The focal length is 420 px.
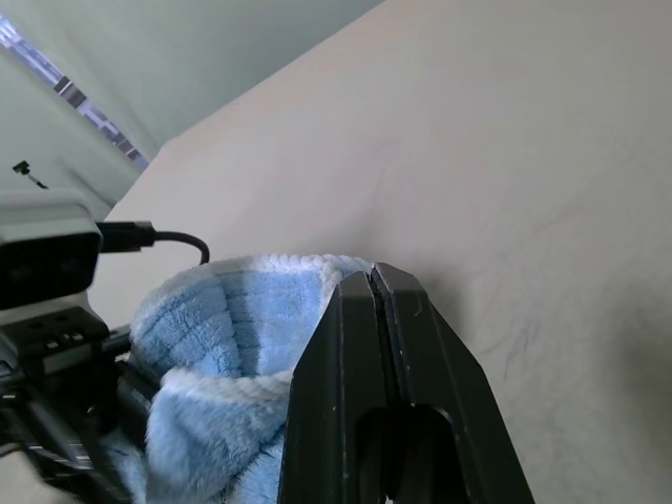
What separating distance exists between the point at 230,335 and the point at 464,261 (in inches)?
4.15

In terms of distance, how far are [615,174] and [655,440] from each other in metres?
0.102

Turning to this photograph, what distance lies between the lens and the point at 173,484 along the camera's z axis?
0.119m

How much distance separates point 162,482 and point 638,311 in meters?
0.155

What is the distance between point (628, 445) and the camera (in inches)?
4.32

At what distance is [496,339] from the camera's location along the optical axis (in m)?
0.152

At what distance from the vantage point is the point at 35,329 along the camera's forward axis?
0.165 metres

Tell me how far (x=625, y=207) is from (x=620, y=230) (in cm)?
1.1

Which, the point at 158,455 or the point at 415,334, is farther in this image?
the point at 158,455

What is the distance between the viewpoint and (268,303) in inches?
6.83

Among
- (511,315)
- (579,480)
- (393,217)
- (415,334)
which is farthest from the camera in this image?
(393,217)

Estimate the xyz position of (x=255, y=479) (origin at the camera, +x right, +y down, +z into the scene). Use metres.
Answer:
(-0.024, 0.069, 0.124)

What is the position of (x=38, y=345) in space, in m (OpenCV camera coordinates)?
(-0.116, 0.037, 0.158)

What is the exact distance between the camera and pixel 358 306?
75 mm

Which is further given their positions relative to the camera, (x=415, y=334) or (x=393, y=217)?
(x=393, y=217)

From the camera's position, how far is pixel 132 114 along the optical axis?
1.163 meters

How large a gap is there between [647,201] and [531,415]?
90mm

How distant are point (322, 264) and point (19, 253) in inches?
4.51

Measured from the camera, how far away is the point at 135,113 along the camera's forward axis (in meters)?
1.157

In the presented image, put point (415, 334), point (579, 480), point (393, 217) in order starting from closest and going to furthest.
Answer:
point (415, 334), point (579, 480), point (393, 217)

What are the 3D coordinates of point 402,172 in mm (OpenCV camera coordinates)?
(42, -48, 254)

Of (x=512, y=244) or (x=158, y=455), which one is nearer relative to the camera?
(x=158, y=455)

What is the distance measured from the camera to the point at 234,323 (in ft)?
0.572
